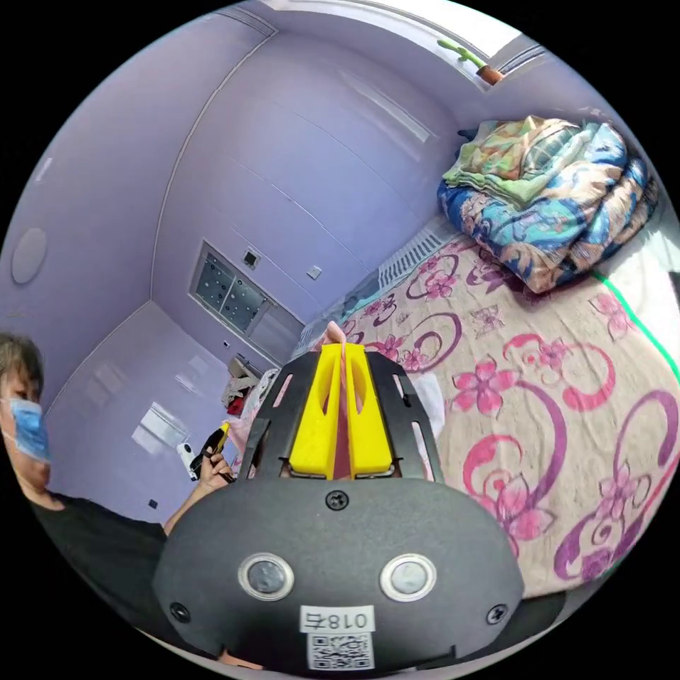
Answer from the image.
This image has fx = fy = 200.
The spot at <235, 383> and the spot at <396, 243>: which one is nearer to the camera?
spot at <396, 243>
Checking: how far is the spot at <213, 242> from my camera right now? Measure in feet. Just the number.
5.1
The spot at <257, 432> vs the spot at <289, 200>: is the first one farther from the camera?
no
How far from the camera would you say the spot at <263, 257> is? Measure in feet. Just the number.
5.2
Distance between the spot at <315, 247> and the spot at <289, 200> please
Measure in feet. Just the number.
1.3
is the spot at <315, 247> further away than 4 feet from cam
yes
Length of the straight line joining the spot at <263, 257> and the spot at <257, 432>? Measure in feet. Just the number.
5.9
